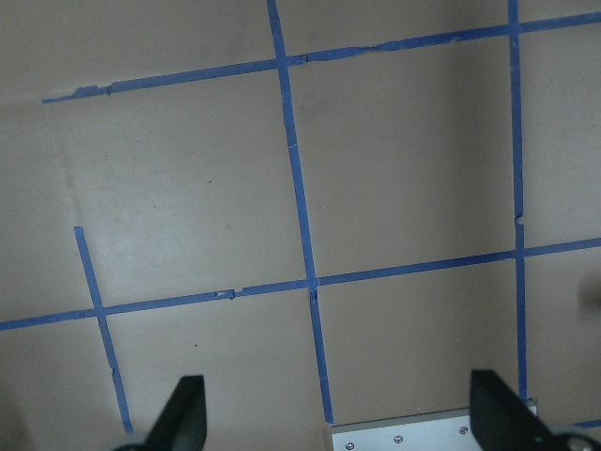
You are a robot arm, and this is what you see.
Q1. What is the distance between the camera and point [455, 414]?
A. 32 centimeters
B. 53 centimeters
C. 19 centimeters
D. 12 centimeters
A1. B

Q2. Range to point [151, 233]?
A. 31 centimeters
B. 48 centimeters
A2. B

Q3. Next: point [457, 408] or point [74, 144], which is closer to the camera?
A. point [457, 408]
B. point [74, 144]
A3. B

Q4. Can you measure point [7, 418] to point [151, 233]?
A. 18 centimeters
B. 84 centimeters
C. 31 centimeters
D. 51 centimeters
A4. C

